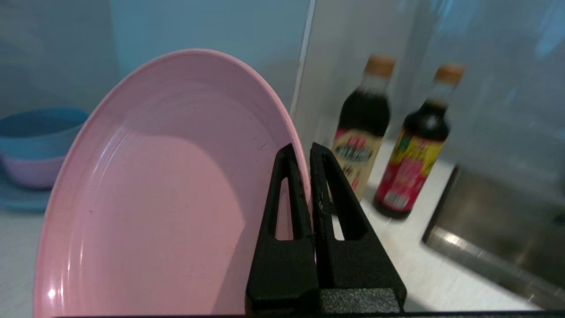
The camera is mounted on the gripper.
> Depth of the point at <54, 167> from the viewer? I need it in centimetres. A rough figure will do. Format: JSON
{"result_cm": 39}
